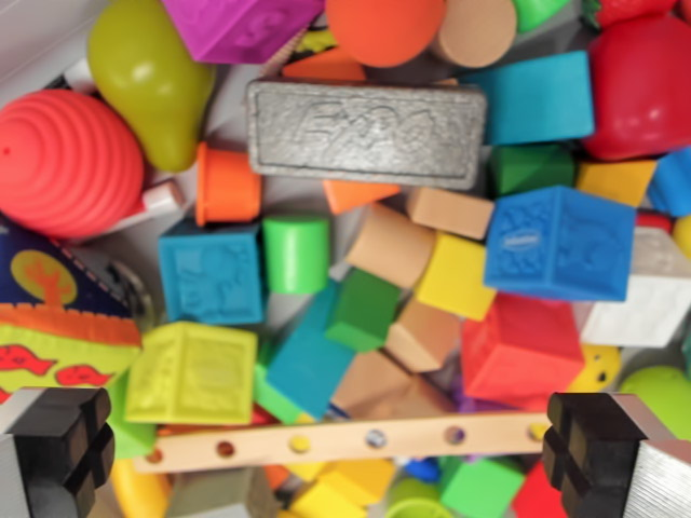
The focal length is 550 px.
### Can you tell me which is farther away, the spot at pixel x=82, y=116 or the spot at pixel x=285, y=412?
spot at pixel x=285, y=412

### Depth estimate for the spot at pixel x=522, y=315, please. (in meters) A rough figure will do. Digits only.
0.34

### Is the spot at pixel x=175, y=444 farther from the camera than the spot at pixel x=216, y=49, or is it the other way around?
spot at pixel x=175, y=444

### What's the camera depth reading for the spot at pixel x=618, y=155, in meters? A rough figure will do. Digits only.
0.30

### Can you tell how far the spot at pixel x=338, y=364 is from the camera, in meters? A rough figure will do. Digits only.
0.36

